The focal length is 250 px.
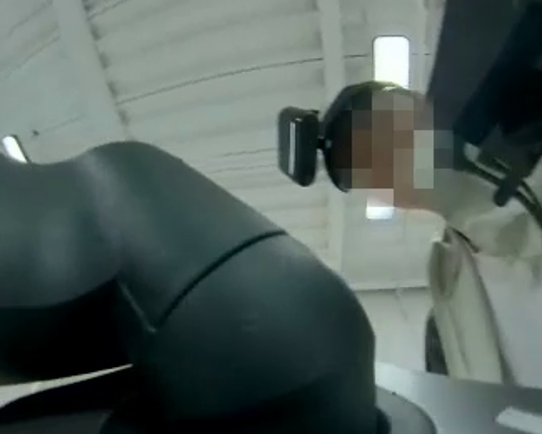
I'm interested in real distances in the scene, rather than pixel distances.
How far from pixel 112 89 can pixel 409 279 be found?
3.211 meters

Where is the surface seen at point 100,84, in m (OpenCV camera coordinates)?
(-1.250, -1.004, 1.526)

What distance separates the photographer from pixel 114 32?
135.3 cm

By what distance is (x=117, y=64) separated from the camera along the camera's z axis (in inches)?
58.62

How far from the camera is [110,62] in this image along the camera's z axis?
1.481m

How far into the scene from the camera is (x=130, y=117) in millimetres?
1733

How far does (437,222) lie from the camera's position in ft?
6.572

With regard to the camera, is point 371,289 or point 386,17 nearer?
point 386,17

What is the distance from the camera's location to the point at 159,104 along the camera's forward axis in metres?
1.657

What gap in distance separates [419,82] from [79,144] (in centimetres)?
270.6

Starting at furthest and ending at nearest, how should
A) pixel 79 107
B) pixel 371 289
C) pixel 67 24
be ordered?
pixel 371 289 > pixel 79 107 > pixel 67 24

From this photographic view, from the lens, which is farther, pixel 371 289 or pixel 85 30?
pixel 371 289

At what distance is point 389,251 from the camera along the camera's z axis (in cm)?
224.5

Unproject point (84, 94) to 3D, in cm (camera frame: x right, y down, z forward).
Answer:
(-133.7, -90.6, 145.6)

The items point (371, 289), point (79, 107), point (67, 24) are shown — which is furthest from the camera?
point (371, 289)

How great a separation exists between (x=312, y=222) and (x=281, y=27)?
4.881 feet

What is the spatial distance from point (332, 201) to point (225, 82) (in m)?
1.111

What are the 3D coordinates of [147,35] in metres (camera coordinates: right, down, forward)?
(-0.809, -1.227, 1.373)

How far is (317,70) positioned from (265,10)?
48.4 cm

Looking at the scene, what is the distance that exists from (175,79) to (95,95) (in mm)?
639

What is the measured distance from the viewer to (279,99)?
1.592 metres

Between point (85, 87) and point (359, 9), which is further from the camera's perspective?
point (85, 87)

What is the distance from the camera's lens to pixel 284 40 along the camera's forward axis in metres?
1.373
